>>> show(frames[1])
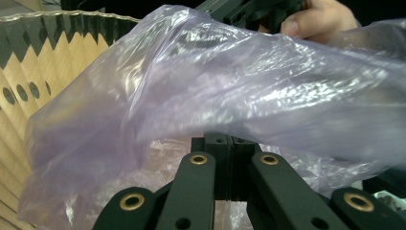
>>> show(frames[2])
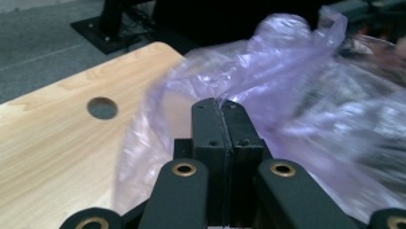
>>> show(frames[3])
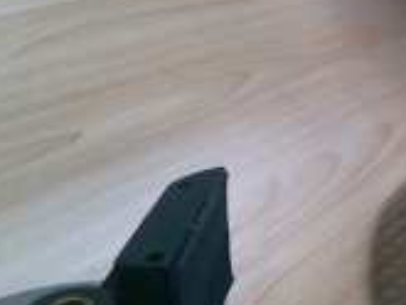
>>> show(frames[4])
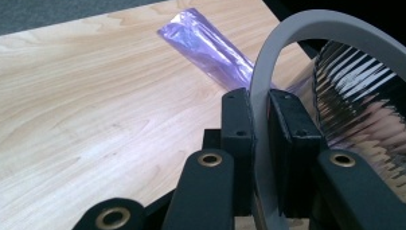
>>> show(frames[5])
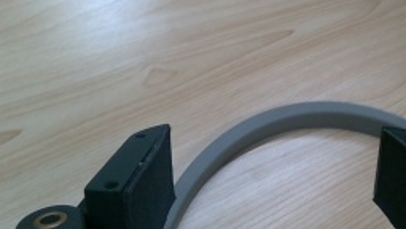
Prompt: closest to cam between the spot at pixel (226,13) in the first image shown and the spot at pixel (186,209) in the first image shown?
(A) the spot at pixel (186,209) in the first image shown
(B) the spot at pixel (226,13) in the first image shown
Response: (A)

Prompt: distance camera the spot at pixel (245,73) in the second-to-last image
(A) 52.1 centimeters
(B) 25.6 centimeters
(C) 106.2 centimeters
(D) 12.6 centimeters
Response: (A)

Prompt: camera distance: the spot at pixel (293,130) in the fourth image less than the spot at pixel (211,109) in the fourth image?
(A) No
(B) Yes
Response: (B)

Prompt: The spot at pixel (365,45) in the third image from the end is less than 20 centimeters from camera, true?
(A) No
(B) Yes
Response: (A)

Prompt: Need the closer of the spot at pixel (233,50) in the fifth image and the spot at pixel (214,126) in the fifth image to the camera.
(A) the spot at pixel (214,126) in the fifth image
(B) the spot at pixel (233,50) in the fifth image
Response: (A)

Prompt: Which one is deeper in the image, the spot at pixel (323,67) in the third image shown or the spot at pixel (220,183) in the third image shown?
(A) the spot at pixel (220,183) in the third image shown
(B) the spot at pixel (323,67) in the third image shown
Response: (B)

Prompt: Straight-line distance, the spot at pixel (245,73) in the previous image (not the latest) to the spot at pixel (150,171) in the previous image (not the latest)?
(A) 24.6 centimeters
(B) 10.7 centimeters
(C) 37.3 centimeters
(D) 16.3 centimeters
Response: (A)

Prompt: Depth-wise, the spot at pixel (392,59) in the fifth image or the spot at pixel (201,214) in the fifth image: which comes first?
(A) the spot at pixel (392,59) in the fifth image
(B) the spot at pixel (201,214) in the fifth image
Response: (B)

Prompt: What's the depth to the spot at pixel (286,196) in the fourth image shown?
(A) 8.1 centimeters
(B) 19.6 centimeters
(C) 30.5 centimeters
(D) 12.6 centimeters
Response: (A)

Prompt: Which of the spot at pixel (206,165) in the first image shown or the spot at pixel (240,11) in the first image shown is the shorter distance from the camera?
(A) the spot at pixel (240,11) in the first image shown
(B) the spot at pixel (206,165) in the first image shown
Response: (B)

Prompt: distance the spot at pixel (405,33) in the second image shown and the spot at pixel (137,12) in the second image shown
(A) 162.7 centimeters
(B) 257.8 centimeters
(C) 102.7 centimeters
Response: (A)

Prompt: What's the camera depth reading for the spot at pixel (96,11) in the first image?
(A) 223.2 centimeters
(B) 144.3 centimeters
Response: (B)

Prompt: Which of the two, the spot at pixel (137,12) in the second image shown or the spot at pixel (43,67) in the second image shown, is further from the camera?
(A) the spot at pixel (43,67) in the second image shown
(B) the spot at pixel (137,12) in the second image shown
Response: (B)

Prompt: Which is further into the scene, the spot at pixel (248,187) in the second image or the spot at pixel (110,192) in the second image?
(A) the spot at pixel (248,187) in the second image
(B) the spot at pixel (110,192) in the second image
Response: (B)

